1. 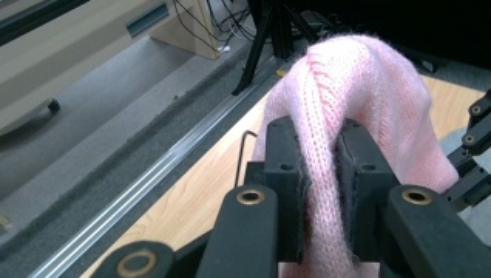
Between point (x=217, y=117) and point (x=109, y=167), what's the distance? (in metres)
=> 0.48 meters
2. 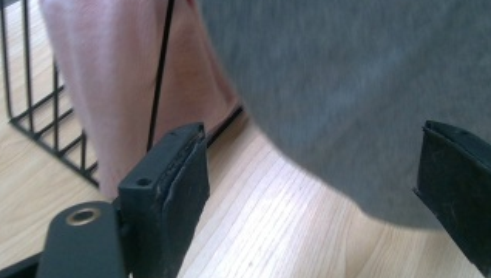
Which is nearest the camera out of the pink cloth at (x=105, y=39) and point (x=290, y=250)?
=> the pink cloth at (x=105, y=39)
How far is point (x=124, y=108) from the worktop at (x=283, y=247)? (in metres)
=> 0.15 meters
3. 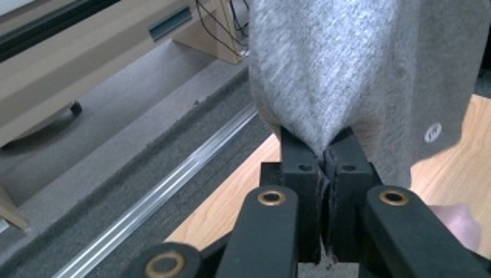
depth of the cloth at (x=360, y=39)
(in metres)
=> 0.09 meters
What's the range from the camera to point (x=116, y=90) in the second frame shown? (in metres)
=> 0.19 meters
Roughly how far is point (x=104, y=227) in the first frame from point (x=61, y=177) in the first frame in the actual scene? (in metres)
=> 0.37 meters
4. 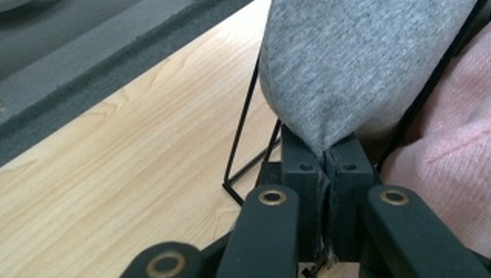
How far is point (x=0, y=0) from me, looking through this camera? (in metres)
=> 1.41 meters
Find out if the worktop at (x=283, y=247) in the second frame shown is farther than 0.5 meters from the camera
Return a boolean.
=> false
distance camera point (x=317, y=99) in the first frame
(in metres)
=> 0.10 meters
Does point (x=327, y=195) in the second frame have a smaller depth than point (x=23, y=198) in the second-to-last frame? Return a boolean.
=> true
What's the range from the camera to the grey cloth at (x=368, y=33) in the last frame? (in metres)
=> 0.09 meters
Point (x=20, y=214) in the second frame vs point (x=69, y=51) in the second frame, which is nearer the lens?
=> point (x=69, y=51) in the second frame
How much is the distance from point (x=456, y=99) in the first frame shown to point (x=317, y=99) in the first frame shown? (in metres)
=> 0.56 meters
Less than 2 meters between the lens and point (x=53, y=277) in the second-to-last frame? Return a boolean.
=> true
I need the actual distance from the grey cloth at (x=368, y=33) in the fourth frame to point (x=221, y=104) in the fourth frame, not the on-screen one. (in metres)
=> 0.24 meters
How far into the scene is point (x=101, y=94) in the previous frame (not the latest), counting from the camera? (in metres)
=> 1.82 meters
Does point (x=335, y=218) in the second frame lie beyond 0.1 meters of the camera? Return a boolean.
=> true
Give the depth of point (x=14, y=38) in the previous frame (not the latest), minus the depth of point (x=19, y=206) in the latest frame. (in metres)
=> 0.47 meters
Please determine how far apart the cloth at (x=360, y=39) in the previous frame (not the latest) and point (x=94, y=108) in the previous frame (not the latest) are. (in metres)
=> 1.85 meters
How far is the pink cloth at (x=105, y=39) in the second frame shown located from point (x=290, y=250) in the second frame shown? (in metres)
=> 0.18 meters
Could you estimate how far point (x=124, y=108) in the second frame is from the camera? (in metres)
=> 0.20 meters
